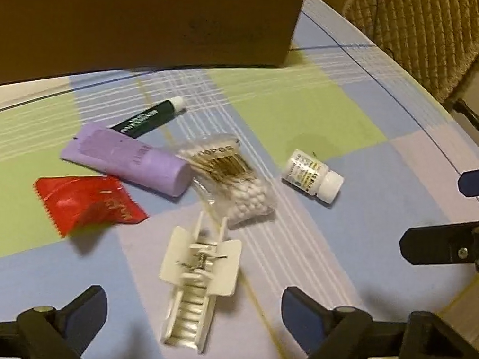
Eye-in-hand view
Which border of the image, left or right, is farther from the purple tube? Right
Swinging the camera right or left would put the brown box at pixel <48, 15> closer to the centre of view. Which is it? Left
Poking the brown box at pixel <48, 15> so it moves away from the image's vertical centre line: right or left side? Right
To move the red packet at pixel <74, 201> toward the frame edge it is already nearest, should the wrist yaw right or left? Right
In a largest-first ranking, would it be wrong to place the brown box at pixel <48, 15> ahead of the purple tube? No
